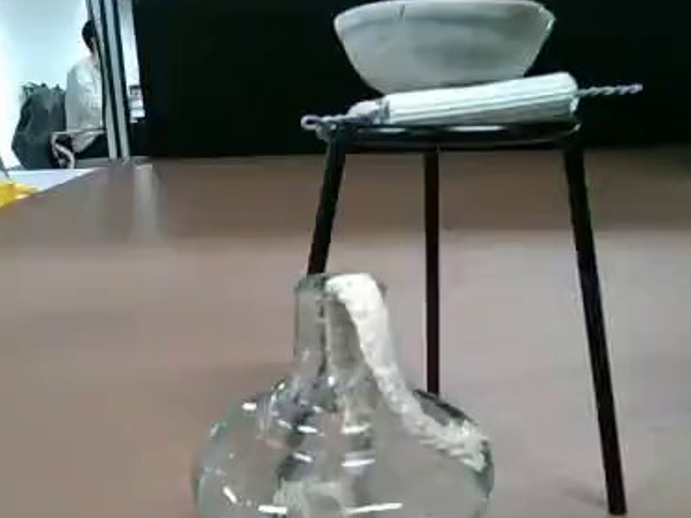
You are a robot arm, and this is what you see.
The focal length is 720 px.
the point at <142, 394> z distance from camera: 33.4 cm
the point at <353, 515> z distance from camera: 15.6 cm
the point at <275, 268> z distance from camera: 56.9 cm
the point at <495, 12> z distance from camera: 19.7 cm
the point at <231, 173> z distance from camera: 116.6 cm
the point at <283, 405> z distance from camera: 17.0 cm
